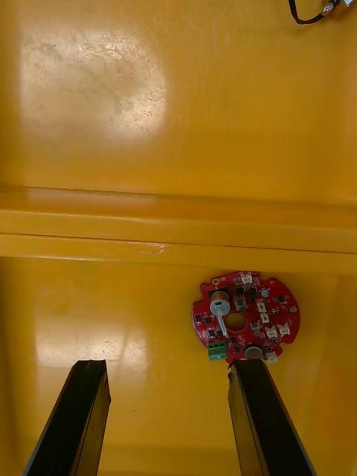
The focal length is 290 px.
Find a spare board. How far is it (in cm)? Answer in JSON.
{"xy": [245, 317], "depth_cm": 25.5}
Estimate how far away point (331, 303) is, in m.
0.257
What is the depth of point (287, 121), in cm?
22.0
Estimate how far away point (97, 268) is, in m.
0.254
